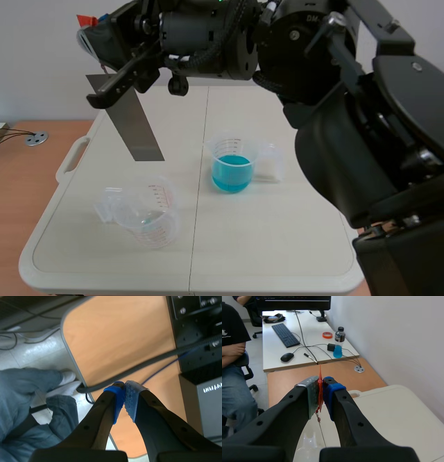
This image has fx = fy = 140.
The z-distance from the camera to the seated person at (232, 364) is 1001 mm.
The z-distance from the camera to the thin orange handle at (320, 382) is 122 mm.
The z-distance from the camera to the keyboard at (286, 335) is 1151 mm.
The z-distance from the camera to the spot at (425, 360) is 604 mm.
The z-distance from the camera to the spot at (281, 330) is 1203 mm.
The z-distance from the camera to the spot at (408, 439) is 403 mm.
The spot at (351, 374) is more remote from the camera than the spot at (429, 410) by 432 mm.
